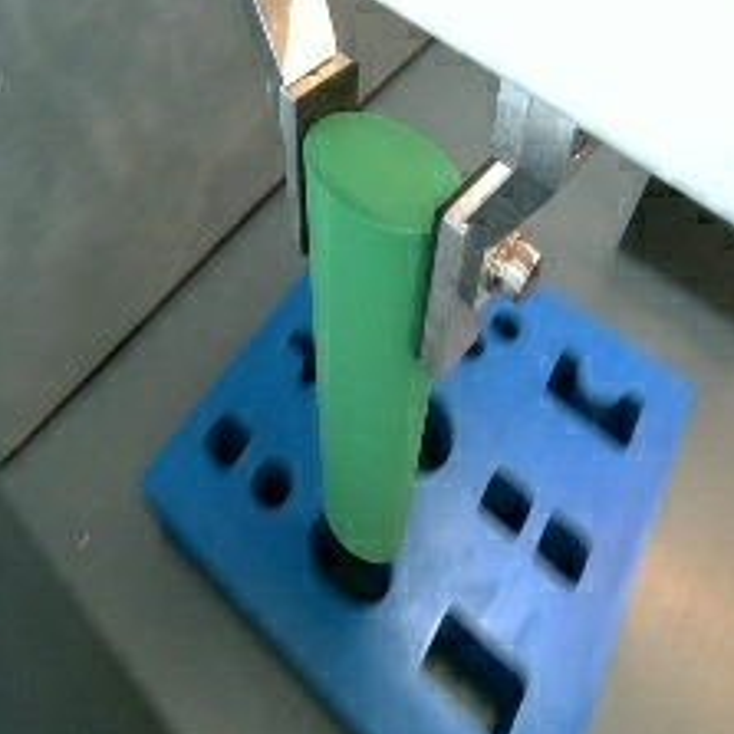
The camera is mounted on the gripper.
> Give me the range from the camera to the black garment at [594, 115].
I can't find the black garment in this picture.
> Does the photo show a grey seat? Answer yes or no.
No
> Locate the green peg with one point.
[373, 350]
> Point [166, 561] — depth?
Approximately 29.7 cm.
